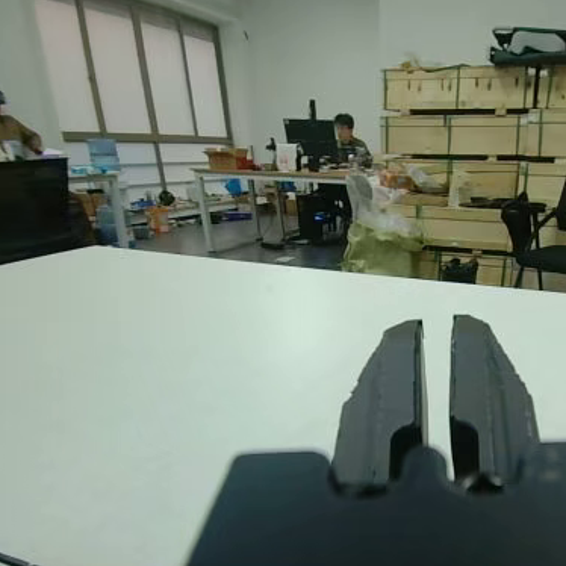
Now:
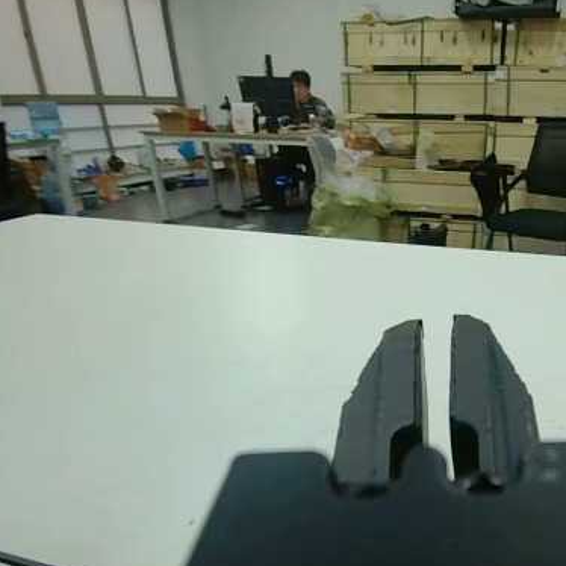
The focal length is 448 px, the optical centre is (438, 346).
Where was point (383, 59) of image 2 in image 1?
[420, 104]
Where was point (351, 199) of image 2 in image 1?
[385, 234]
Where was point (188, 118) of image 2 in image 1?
[236, 157]
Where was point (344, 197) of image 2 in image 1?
[378, 232]
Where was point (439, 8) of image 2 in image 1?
[476, 55]
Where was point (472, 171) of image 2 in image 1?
[504, 209]
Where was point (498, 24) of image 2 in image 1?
[532, 70]
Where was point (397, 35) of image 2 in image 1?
[434, 81]
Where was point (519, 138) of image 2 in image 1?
[551, 177]
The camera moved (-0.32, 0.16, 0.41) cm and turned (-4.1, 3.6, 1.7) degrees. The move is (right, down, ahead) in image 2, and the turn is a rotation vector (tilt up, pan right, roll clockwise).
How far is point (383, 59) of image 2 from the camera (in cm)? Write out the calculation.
Match in image 1: (420, 104)
Lens distortion: small
Without the rotation = (420, 104) rotated by (4.1, -3.6, -1.7) degrees = (382, 61)
Parallax in y = 61 - 59 = 2 px, too small to triangulate
Depth by eye ≈ 259.7 cm
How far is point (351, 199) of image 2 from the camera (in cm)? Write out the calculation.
Match in image 1: (385, 234)
Lens distortion: small
Without the rotation = (385, 234) rotated by (4.1, -3.6, -1.7) degrees = (351, 200)
Parallax in y = 200 - 199 = 1 px, too small to triangulate
Depth by eye ≈ 236.3 cm
